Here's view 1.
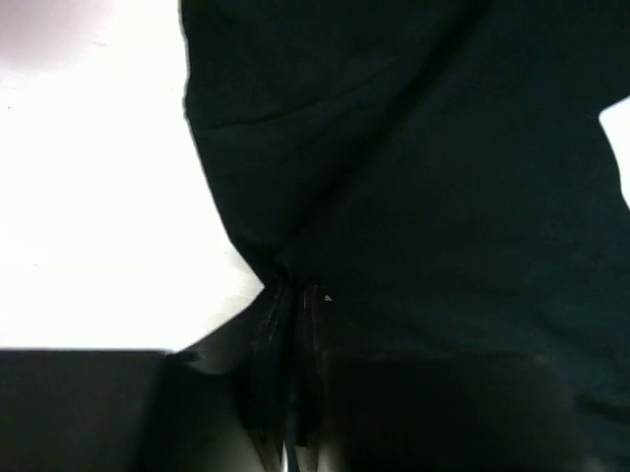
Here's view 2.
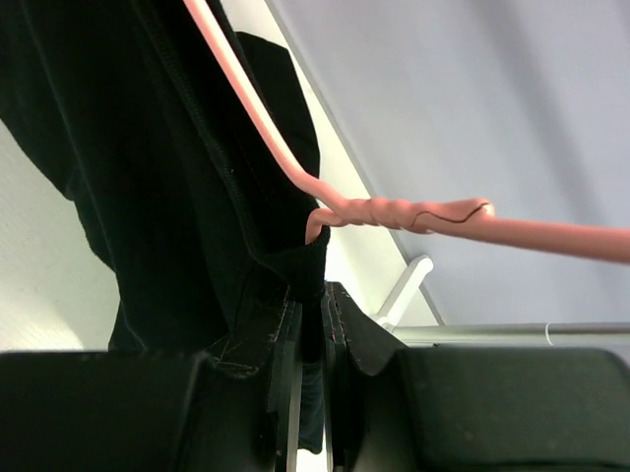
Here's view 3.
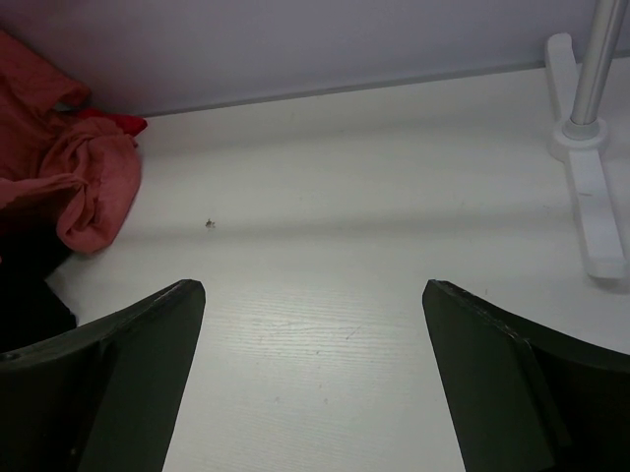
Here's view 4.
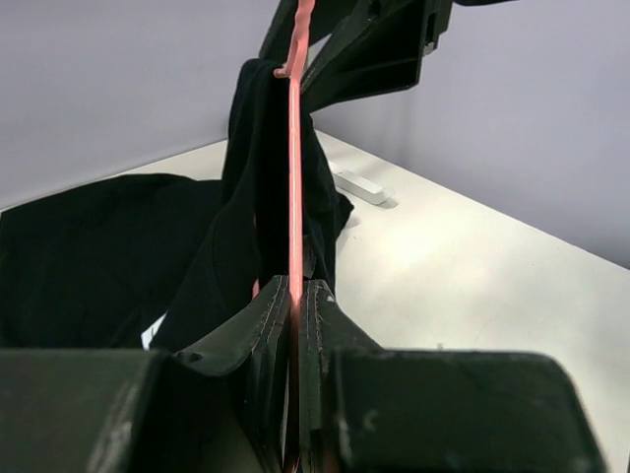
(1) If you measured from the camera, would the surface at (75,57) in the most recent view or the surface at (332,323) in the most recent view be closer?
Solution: Should be the surface at (332,323) in the most recent view.
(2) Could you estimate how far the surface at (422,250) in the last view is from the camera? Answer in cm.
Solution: It's 53.4 centimeters away.
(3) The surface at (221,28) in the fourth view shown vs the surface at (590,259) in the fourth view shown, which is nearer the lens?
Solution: The surface at (590,259) in the fourth view shown sits closer.
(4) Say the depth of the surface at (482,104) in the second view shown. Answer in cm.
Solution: 49.8 centimeters from the camera.
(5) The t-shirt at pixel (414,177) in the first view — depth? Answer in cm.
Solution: Maybe 14.5 centimeters.
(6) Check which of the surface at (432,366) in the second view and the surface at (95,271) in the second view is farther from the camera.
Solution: The surface at (95,271) in the second view, by depth.
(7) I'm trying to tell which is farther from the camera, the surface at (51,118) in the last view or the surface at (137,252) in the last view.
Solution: It's the surface at (51,118) in the last view.
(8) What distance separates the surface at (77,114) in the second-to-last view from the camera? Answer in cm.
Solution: Depth: 77.9 centimeters.
